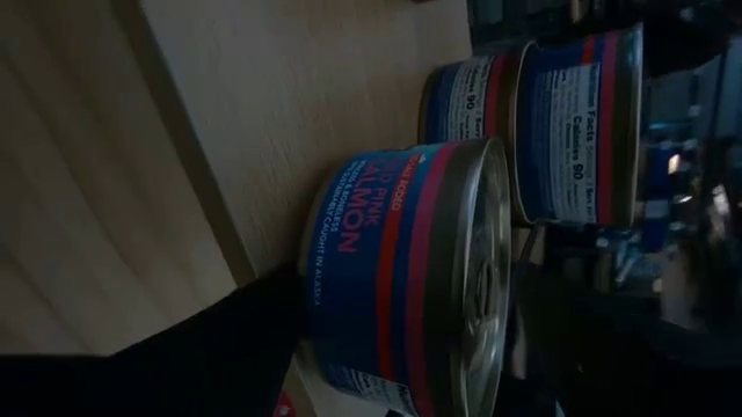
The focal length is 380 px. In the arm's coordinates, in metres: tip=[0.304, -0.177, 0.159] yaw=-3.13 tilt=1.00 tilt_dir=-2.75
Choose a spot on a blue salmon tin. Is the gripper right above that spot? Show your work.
Blue salmon tin: at (405, 272)
Spot straight below the gripper: (138, 236)
Error right in the image ≈ -0.022 m, after correcting for the viewing angle (in raw pixels, the point is right of the landing spot)
Error up in the image ≈ 0.005 m, after correcting for the viewing angle (in raw pixels, the point is below the landing spot)
Image right, in the arm's axes = (cos(yaw), sin(yaw)) = (cos(-3.13), sin(-3.13)) = (-1.000, -0.012)
Image up, in the arm's axes = (-sin(yaw), cos(yaw)) = (0.012, -1.000)
Move = error right × image right + error up × image up = -0.022 × (-1.000, -0.012) + 0.005 × (0.012, -1.000) = (0.022, -0.005) m
Goal = tip + move = (0.304, -0.177) + (0.022, -0.005) = (0.326, -0.182) m
Length of the move = √(0.022² + (-0.005)²) = 0.023 m
Lined up (within 0.02 m)? 0.023 ≥ 0.02, so no
